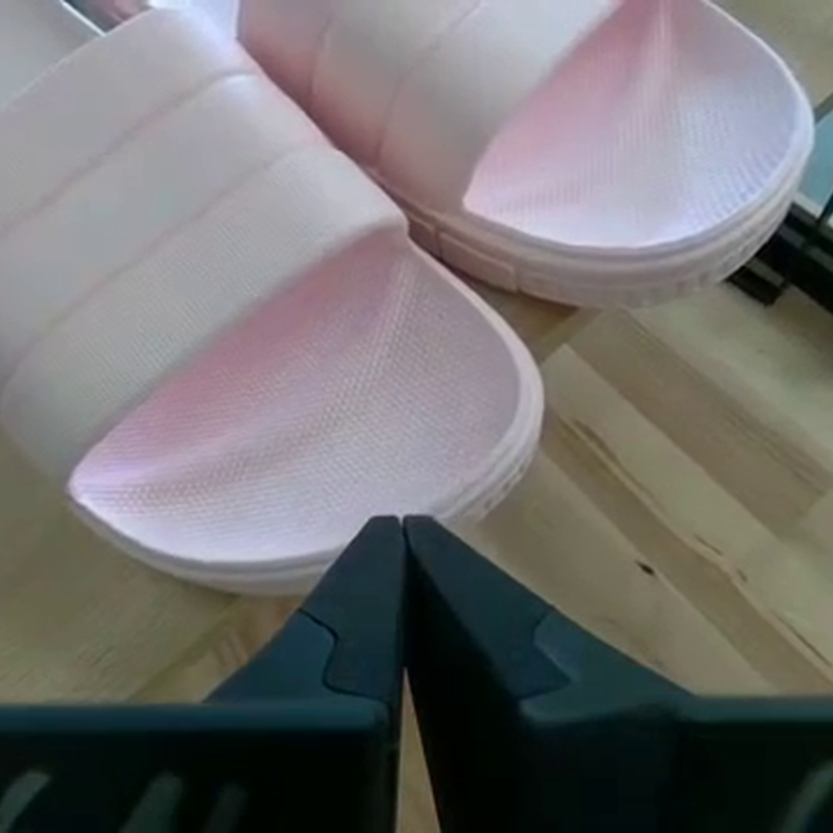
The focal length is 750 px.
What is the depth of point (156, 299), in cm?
14.5
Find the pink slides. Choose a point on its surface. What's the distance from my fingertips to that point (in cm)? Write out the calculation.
Where the fingertips would meet: pixel (408, 544), depth ≈ 10.9 cm
Pink slides: pixel (253, 301), depth ≈ 14.2 cm
Ahead = object depth − fingertip depth = 14.2 − 10.9 = 3.3 cm
Right of the fingertips ≈ -2.6 cm
Down from the fingertips ≈ -4.0 cm
Distance = √(ahead² + right² + down²) = √(3.3² + (-2.6)² + (-4.0)²) = 5.8 cm
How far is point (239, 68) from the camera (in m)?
0.155
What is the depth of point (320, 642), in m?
0.068
